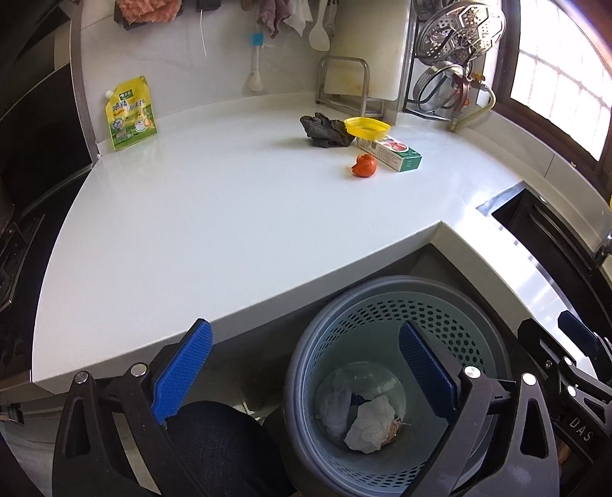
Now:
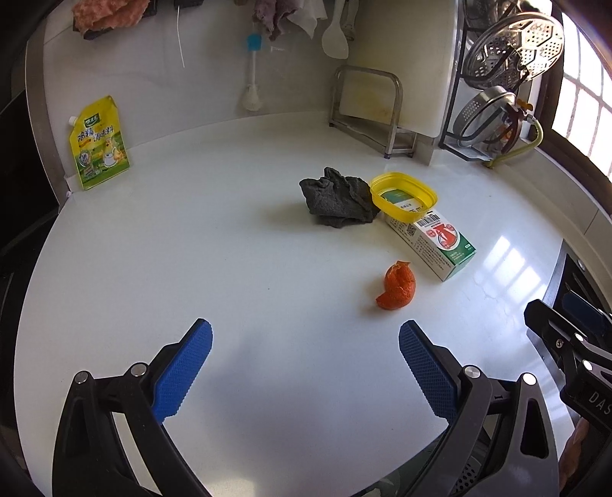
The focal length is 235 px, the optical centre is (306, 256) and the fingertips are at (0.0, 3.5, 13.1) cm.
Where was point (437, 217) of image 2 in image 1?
[392, 139]
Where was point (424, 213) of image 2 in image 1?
[382, 136]
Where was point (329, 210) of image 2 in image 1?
[319, 133]
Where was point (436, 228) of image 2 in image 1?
[391, 143]
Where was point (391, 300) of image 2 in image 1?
[361, 170]
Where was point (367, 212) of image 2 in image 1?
[343, 138]
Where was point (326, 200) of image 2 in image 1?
[317, 128]
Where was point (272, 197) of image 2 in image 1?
[279, 136]
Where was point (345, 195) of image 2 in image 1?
[329, 127]
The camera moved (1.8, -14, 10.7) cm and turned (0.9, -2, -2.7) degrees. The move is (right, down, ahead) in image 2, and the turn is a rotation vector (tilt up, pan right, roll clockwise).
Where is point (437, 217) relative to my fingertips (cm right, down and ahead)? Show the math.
Same point in image 1: (392, 139)
Lens distortion: too large to triangulate
Estimated depth ≈ 23.3 cm
Right of the camera ≈ 14.8 cm
Down from the camera ≈ -4.3 cm
From the fingertips = (right, down, depth) − fingertips = (14.8, -4.3, 23.3) − (0.0, 3.5, 13.1) = (14.8, -7.8, 10.2) cm
If I closed now, would that point be between the fingertips? no
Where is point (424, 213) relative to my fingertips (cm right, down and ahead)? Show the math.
Same point in image 1: (382, 136)
Lens distortion: too large to triangulate
Estimated depth ≈ 22.0 cm
Right of the camera ≈ 12.3 cm
Down from the camera ≈ -4.4 cm
From the fingertips = (right, down, depth) − fingertips = (12.3, -4.4, 22.0) − (0.0, 3.5, 13.1) = (12.3, -7.9, 8.9) cm
If I closed now, would that point be between the fingertips? no
